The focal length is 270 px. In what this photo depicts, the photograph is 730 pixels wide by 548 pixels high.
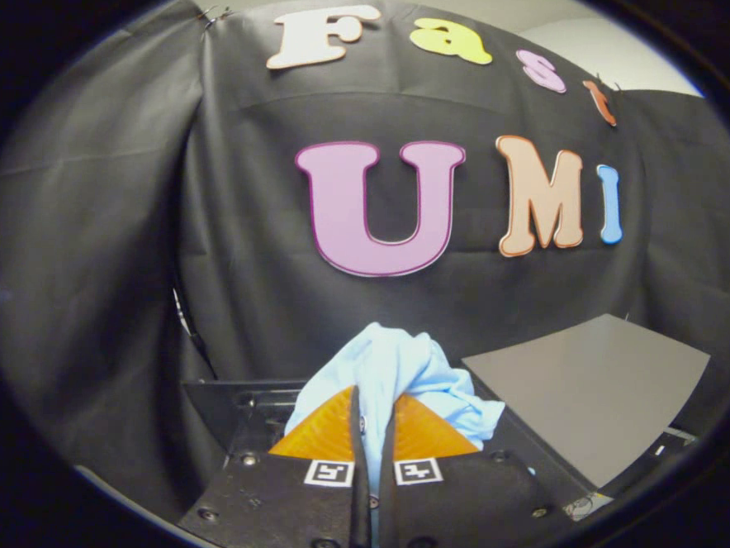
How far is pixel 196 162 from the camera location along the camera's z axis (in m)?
0.405

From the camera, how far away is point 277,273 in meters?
0.516

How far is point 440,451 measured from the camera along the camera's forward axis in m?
0.071

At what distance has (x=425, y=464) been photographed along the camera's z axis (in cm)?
5.9

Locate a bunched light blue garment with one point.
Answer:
(399, 367)

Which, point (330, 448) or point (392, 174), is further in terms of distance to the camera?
point (392, 174)

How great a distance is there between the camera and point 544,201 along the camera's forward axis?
19.58 inches

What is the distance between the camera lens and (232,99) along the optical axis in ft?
1.355

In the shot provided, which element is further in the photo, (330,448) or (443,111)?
(443,111)

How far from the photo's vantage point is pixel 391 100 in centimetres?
43.3

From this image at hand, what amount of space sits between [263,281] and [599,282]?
92.8 centimetres

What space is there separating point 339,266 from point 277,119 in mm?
372

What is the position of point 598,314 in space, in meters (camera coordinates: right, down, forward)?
(0.761, 0.149, 0.631)

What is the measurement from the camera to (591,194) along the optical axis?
0.530 meters

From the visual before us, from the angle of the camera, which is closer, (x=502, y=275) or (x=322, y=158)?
(x=322, y=158)

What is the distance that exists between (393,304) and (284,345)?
0.838 feet

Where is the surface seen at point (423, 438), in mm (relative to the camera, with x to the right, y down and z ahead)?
(21, 70, 81)

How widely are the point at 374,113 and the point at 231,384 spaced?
56.9 centimetres

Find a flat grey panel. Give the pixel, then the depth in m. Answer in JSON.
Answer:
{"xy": [591, 392], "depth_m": 0.206}
